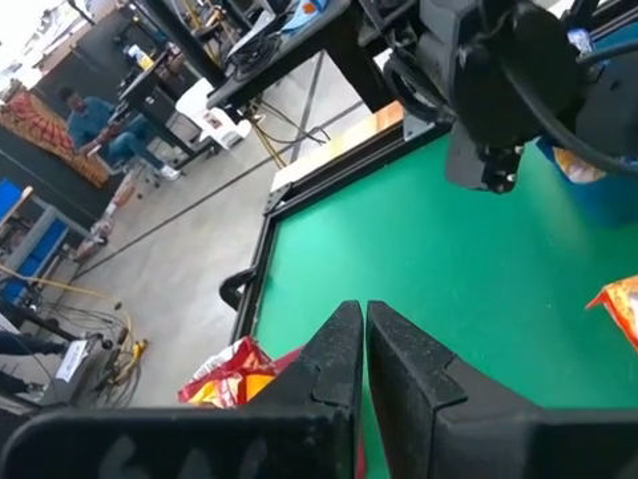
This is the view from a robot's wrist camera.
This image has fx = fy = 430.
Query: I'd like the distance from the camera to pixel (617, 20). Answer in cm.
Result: 51.1 cm
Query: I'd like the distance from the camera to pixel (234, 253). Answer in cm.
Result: 281.9 cm
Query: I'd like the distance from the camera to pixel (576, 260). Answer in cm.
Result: 37.7 cm
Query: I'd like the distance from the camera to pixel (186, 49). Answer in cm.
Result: 110.1 cm
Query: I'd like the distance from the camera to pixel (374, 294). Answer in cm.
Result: 51.4 cm
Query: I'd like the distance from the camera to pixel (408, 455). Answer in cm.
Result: 6.9 cm
